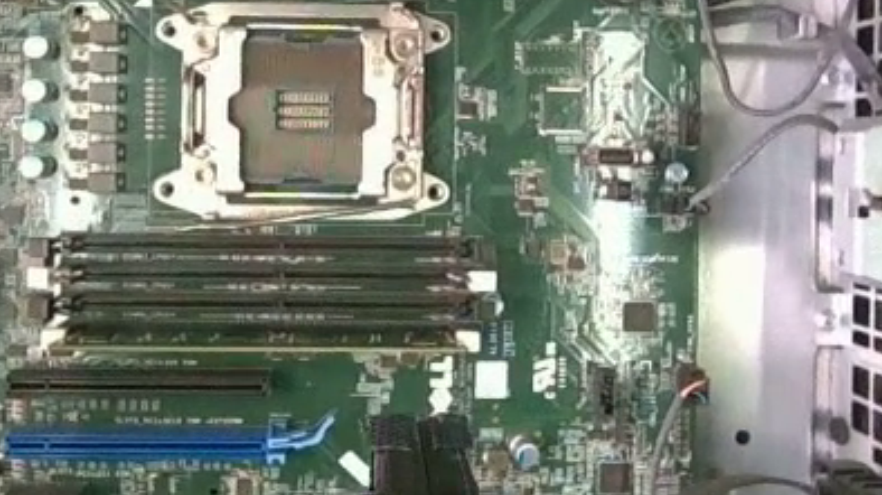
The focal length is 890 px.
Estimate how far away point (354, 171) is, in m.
0.31
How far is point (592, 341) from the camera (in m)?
0.32
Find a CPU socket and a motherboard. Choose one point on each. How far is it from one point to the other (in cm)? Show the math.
CPU socket: at (305, 95), depth ≈ 31.0 cm
Motherboard: at (269, 169), depth ≈ 30.9 cm
Offset across the image ≈ 2.9 cm
Depth offset = 31.0 − 30.9 = 0.1 cm
Distance = √(offset across the image² + depth offset²) = √(2.9² + 0.1²) = 2.9 cm
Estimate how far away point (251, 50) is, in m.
0.31
